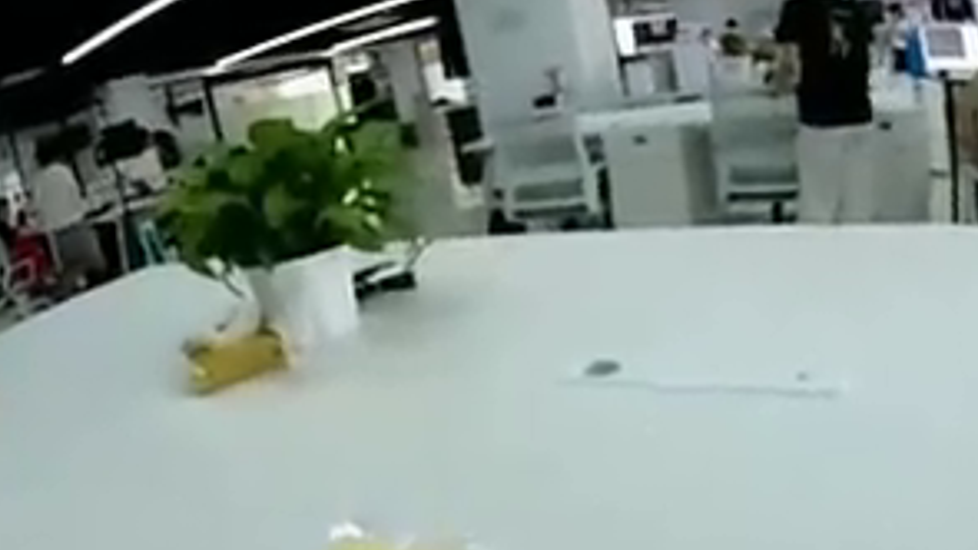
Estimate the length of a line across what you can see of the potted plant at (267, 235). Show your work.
Actual span ≈ 33.7 cm
Opposite edges: (171, 239), (403, 230)
Span in the image = sqrt((403 - 171)^2 + (239 - 230)^2) = 232 px
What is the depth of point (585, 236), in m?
1.254
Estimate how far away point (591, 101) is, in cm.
529.5
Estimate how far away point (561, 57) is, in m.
5.268
